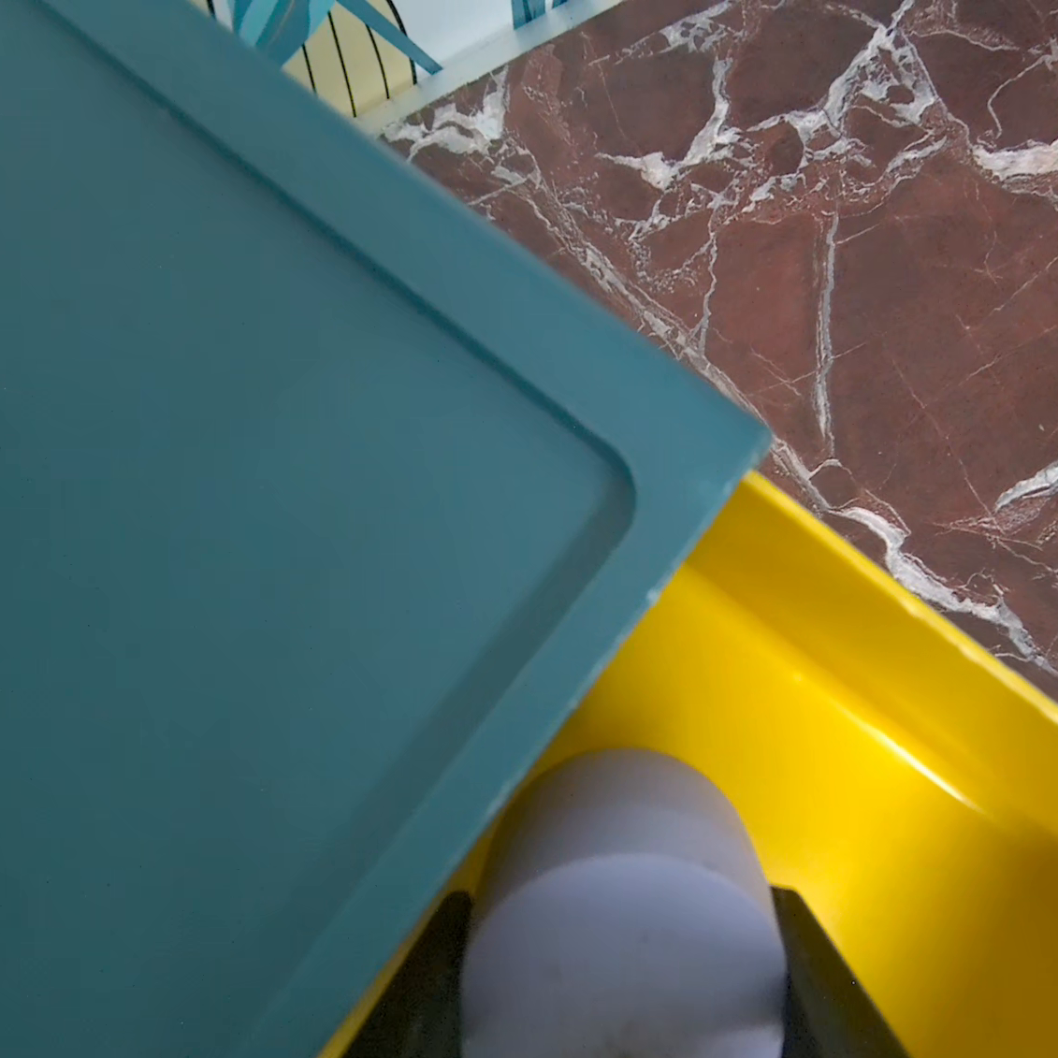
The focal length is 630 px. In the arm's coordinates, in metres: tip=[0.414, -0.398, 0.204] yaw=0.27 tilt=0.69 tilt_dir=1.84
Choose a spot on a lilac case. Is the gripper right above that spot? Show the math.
Lilac case: pixel (619, 1011)
Spot straight below the gripper: (619, 913)
Error right in the image ≈ 0.000 m
Error up in the image ≈ -0.004 m
Image right, in the arm's axes = (cos(yaw), sin(yaw)) = (cos(0.27), sin(0.27)) = (0.964, 0.267)
Image up, in the arm's axes = (-sin(yaw), cos(yaw)) = (-0.267, 0.964)
Move = error right * image right + error up * image up = 0.000 * (0.964, 0.267) + (-0.004) * (-0.267, 0.964) = (0.001, -0.004) m
Goal = tip + move = (0.414, -0.398) + (0.001, -0.004) = (0.415, -0.402) m
Distance to move = sqrt(0.001^2 + (-0.004)^2) = 0.004 m
Lined up (within 0.02 m)? 0.004 < 0.02, so yes
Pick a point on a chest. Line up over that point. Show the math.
Chest: pixel (109, 485)
Spot straight below the gripper: (619, 913)
Error right in the image ≈ -0.059 m
Error up in the image ≈ 0.052 m
Image right, in the arm's axes = (cos(yaw), sin(yaw)) = (cos(0.27), sin(0.27)) = (0.964, 0.267)
Image up, in the arm's axes = (-sin(yaw), cos(yaw)) = (-0.267, 0.964)
Move = error right * image right + error up * image up = -0.059 * (0.964, 0.267) + 0.052 * (-0.267, 0.964) = (-0.071, 0.034) m
Goal = tip + move = (0.414, -0.398) + (-0.071, 0.034) = (0.343, -0.364) m
Distance to move = sqrt((-0.071)^2 + 0.034^2) = 0.079 m
Lined up before the move (within 0.02 m)? 0.079 >= 0.02, so no
